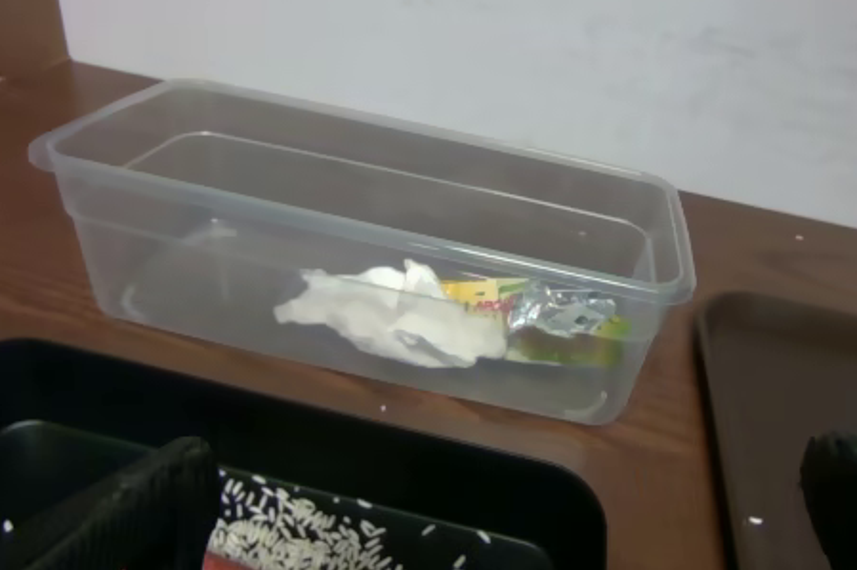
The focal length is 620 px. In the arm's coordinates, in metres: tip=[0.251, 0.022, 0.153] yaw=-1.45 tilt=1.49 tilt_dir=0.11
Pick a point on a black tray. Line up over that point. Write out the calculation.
Black tray: pixel (33, 416)
Where the gripper would land: below the picture
Gap right in the picture: about -0.184 m
Gap up in the picture: about 0.127 m
Picture right, in the arm's axes = (cos(yaw), sin(yaw)) = (cos(-1.45), sin(-1.45)) = (0.121, -0.993)
Picture up, in the arm's axes = (-sin(yaw), cos(yaw)) = (0.993, 0.121)
Move = gap right * picture right + gap up * picture up = -0.184 * (0.121, -0.993) + 0.127 * (0.993, 0.121) = (0.104, 0.198) m
Goal = tip + move = (0.251, 0.022) + (0.104, 0.198) = (0.355, 0.220) m
Distance to move = sqrt(0.104^2 + 0.198^2) = 0.224 m
Lined up before the move (within 0.02 m)? 0.224 >= 0.02, so no
